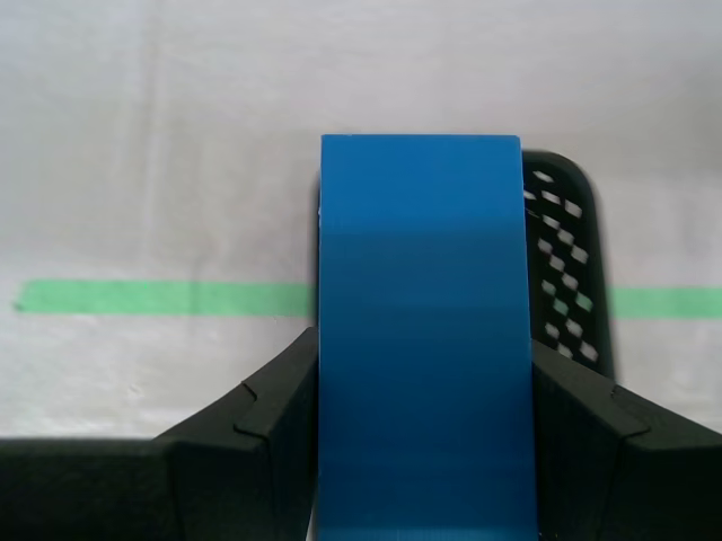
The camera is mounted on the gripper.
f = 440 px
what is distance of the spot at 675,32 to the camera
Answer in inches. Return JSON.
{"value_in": 11.9}

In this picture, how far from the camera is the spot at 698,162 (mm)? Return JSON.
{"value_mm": 285}

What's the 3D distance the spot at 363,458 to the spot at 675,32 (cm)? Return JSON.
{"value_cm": 36.6}

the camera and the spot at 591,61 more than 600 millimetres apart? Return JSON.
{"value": false}

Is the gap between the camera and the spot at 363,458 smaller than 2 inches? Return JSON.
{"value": false}

